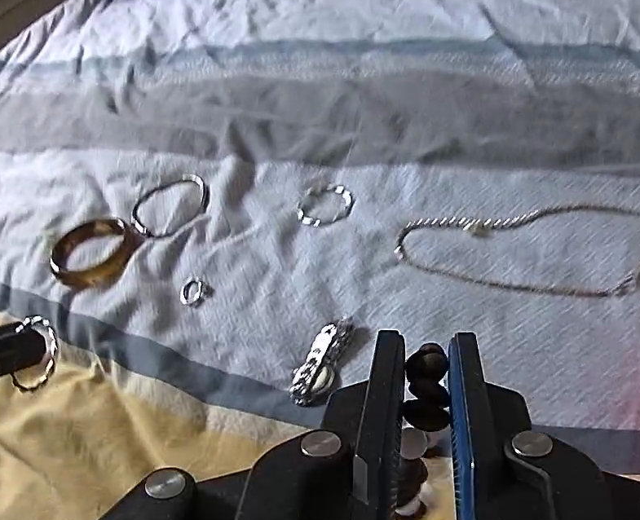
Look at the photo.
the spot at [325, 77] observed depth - 50 cm
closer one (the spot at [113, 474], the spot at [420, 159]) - The spot at [113, 474]
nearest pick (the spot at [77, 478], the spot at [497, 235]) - The spot at [77, 478]
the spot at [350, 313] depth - 29 cm
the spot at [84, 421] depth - 27 cm
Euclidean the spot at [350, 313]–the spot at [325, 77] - 31 cm
